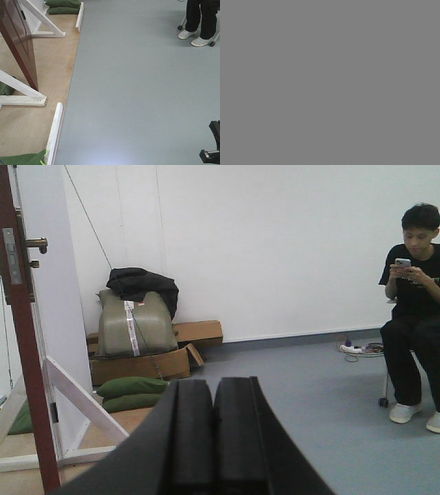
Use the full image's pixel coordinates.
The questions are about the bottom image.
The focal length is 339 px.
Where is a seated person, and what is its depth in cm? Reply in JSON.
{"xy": [412, 302], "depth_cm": 190.5}
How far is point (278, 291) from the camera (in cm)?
334.5
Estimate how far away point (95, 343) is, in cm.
298.2
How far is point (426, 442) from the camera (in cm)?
172.0
